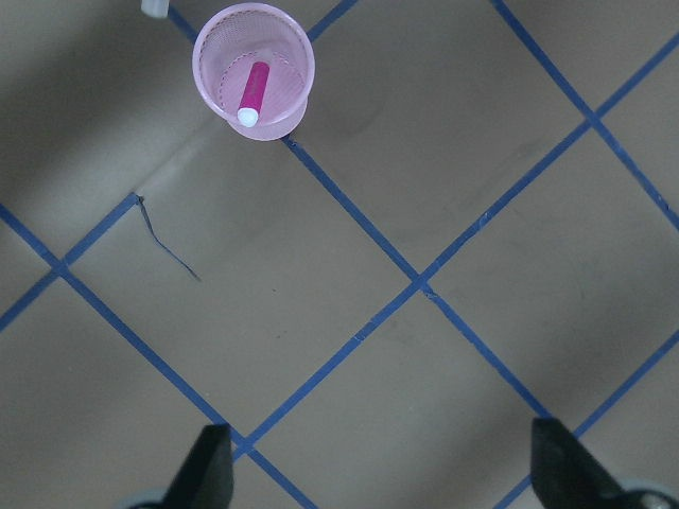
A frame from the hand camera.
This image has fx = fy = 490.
Q: Please estimate how far point (94,161) lies from point (248,372). [metres] Digits only.
A: 0.247
Q: Measure how far point (149,93) and point (330,259) are from each other. [metres] Digits only.
A: 0.229
Q: What distance separates point (149,93) from the camera, in metres? Digits only.
A: 0.454
Q: Any idea how far point (137,91) is from point (364,136), in metres? Digits only.
A: 0.215
